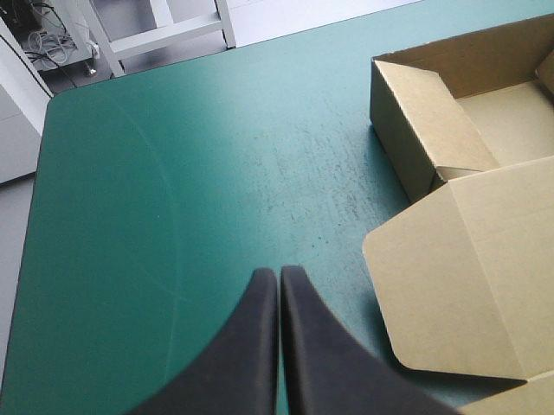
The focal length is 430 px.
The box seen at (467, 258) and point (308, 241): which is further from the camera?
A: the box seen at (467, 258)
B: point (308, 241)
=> B
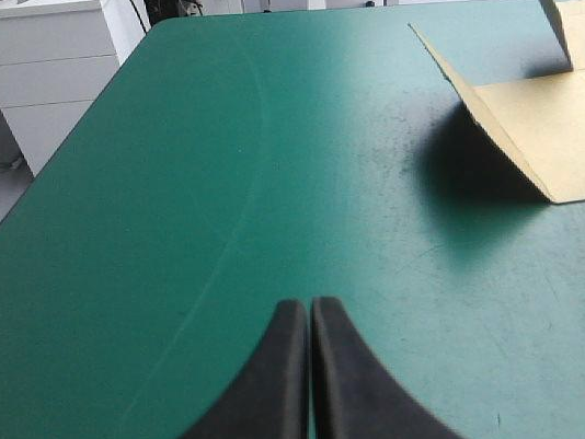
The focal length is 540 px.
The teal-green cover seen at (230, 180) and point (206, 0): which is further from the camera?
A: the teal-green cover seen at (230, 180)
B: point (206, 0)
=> B
